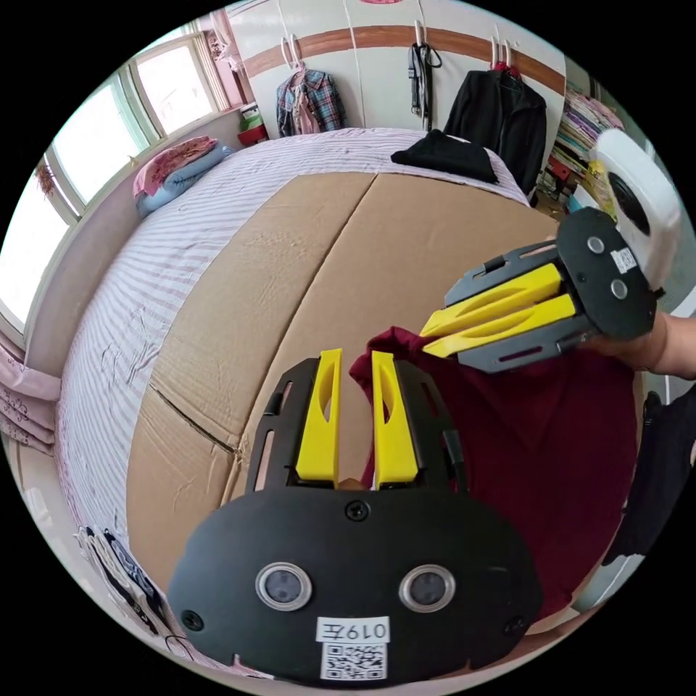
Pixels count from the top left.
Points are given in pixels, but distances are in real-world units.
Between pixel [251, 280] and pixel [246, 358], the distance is 6.1 in.
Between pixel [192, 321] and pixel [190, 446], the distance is 9.3 in.
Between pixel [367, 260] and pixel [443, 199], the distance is 11.3 in.
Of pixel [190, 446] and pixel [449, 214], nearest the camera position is pixel [190, 446].
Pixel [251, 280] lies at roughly 13.6 in from the camera.
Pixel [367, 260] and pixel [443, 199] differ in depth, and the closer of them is pixel [367, 260].
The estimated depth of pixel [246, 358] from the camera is 11.4 in.
